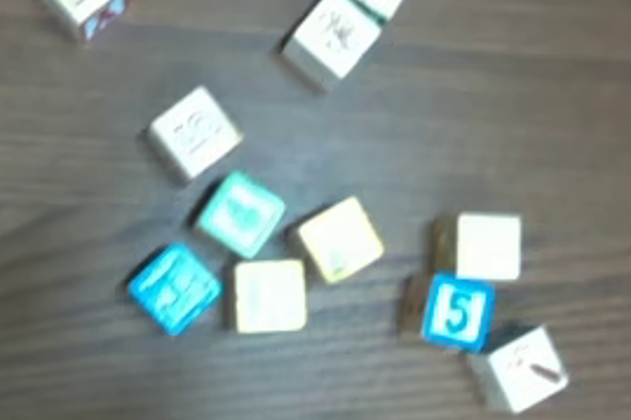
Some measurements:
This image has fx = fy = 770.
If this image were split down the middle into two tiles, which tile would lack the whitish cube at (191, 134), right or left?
right
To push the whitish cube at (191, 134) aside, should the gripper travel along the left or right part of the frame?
left
